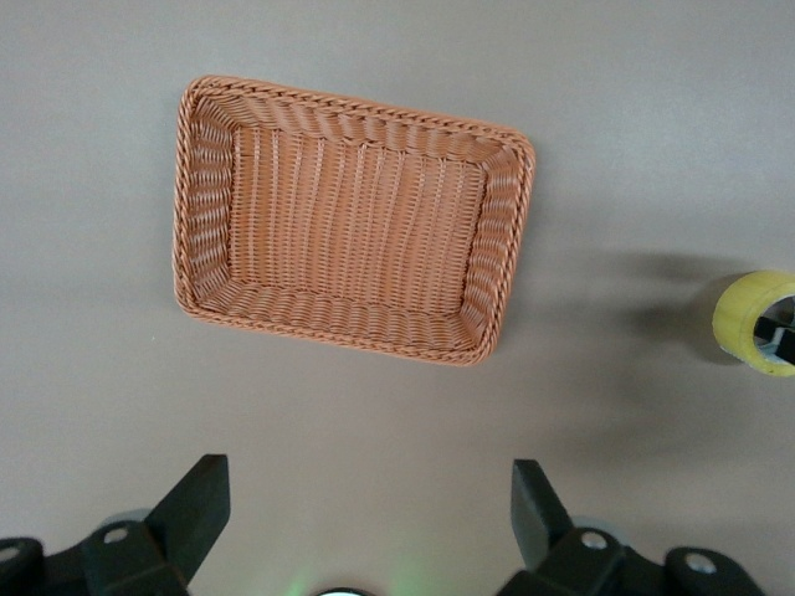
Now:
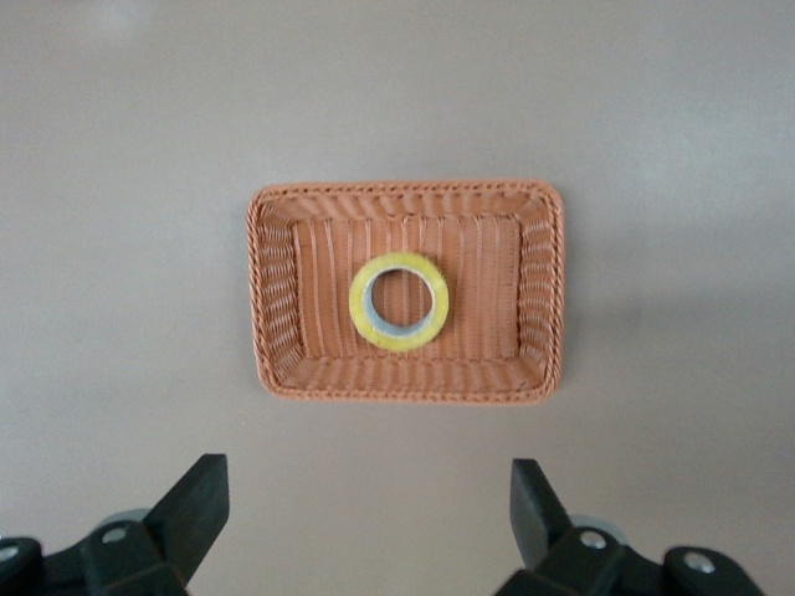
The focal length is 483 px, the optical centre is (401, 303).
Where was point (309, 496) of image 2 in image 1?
[219, 423]
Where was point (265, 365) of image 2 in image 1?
[183, 282]
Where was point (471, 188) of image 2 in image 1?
[441, 124]
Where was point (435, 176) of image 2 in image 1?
[403, 103]
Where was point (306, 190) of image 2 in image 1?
[254, 89]
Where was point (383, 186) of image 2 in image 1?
[343, 103]
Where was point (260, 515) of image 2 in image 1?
[163, 436]
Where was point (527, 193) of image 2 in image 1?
[500, 141]
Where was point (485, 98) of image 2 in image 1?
[475, 23]
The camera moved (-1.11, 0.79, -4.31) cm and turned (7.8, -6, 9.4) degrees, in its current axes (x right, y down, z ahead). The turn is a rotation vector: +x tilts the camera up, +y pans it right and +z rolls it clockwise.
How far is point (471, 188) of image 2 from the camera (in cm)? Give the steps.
Match in image 1: (441, 124)
Lens distortion: small
With the camera's turn undone = (441, 124) rotated by (-7.8, 6, -9.4) degrees = (466, 186)
Parallax in x = 466 - 471 = -5 px, too small to triangulate
Depth ≈ 50.9 cm
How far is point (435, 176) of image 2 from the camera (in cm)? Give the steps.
Match in image 1: (403, 103)
Lens distortion: small
With the camera's turn undone = (403, 103) rotated by (-7.8, 6, -9.4) degrees = (426, 174)
Parallax in x = 426 - 435 = -9 px, too small to triangulate
Depth ≈ 56.8 cm
